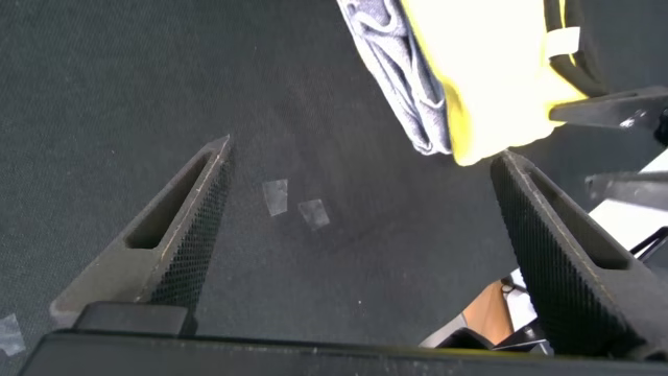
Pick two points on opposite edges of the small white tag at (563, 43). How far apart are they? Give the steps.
Actual size: about 2.3 cm
Endpoints: (546, 43), (578, 43)
Size in the image = 578 - 546 = 32 px
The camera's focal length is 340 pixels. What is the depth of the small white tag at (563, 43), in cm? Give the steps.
Depth = focal length * actual size / size in the image = 340 * 2.3 / 32 = 24.4 cm
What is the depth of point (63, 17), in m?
0.220
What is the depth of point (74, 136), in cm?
22.5
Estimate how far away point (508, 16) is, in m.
0.242
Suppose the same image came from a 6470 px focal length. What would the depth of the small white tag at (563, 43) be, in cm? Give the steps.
Depth = focal length * actual size / size in the image = 6470 * 2.3 / 32 = 465.0 cm
